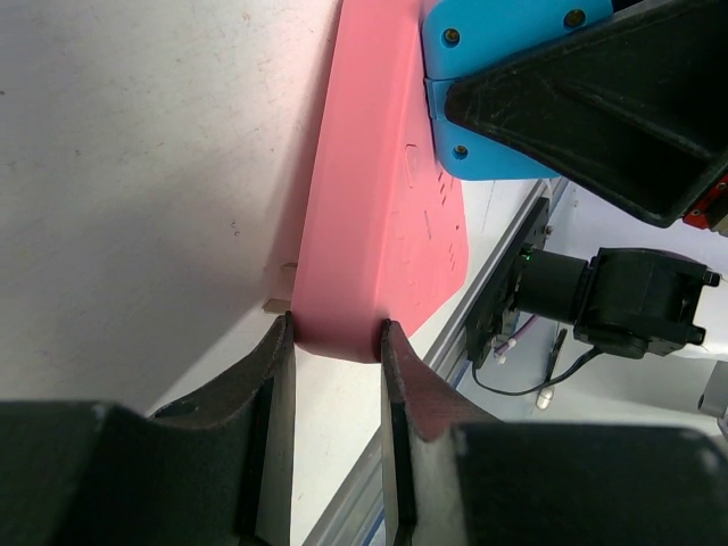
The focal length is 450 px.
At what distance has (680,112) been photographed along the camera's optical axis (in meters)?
0.13

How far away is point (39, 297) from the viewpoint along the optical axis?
4.07 inches

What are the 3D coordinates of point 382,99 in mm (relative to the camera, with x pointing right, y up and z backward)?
(7, 57, -144)

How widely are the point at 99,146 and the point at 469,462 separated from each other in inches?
4.34

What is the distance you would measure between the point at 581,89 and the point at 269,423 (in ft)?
0.42

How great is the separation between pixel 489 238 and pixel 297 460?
0.24m

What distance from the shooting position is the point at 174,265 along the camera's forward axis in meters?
0.13

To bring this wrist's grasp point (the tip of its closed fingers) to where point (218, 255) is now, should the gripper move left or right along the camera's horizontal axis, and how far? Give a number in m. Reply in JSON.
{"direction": "left", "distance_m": 0.041}

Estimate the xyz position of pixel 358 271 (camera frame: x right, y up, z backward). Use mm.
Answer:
(-1, 1, -140)

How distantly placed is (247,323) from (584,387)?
1.07 meters

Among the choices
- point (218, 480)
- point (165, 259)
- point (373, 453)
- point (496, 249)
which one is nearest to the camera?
point (218, 480)

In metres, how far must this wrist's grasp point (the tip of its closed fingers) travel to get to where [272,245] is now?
0.04

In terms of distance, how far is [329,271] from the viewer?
0.14m

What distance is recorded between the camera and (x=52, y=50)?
0.09 meters

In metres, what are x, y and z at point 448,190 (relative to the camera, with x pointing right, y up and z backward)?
(0.038, 0.037, -0.195)

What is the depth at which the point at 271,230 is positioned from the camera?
16.1 centimetres

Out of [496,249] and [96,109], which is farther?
[496,249]

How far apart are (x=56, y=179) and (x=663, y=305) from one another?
0.39 metres

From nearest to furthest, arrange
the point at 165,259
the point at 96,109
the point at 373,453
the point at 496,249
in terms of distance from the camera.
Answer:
1. the point at 96,109
2. the point at 165,259
3. the point at 373,453
4. the point at 496,249

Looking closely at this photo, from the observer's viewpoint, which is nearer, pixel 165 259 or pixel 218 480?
pixel 218 480

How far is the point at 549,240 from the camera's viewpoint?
0.61 m

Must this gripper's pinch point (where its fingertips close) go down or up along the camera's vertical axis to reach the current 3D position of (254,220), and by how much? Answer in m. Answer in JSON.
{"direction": "up", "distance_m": 0.037}

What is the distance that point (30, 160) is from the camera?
9.5 centimetres

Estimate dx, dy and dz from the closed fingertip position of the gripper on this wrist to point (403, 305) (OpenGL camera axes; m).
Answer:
(0.021, 0.007, -0.013)

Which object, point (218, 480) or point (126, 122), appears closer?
point (218, 480)

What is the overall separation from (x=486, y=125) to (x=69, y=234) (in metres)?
0.13

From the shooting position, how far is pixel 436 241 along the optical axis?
0.19 m
